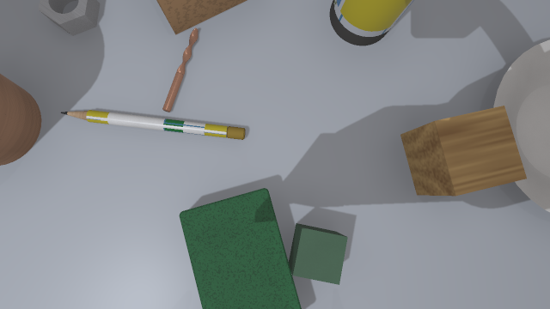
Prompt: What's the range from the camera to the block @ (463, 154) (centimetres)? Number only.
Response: 20.0

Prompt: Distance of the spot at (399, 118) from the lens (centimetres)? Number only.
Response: 25.0

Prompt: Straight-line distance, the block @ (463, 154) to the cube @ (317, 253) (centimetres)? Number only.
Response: 11.0

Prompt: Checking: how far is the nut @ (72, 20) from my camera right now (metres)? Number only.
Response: 0.226

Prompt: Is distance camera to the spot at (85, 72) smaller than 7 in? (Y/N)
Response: N

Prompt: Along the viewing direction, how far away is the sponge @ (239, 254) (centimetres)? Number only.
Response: 20.7

